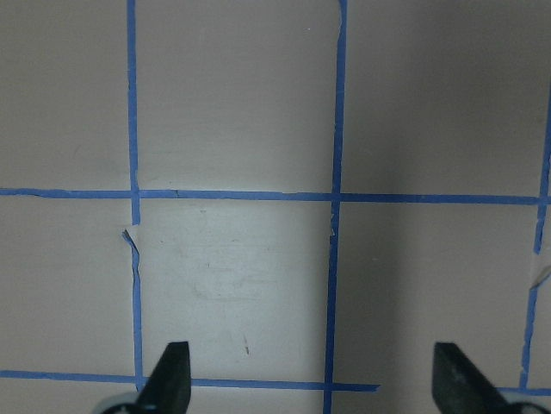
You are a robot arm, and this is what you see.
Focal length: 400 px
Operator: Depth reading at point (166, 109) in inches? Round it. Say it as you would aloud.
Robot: Eighteen inches.
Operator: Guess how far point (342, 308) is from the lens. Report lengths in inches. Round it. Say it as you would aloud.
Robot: Nineteen inches.
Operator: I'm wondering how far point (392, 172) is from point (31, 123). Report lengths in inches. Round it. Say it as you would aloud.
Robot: Seventeen inches.
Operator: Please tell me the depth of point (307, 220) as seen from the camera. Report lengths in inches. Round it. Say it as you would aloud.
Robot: Nineteen inches.
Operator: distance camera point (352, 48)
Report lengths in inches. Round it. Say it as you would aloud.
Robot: Eighteen inches.
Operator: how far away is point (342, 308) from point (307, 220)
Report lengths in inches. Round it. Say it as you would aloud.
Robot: Five inches.
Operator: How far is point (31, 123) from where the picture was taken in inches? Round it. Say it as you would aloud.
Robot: Nineteen inches.
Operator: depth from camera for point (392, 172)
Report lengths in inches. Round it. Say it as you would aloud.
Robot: Eighteen inches.
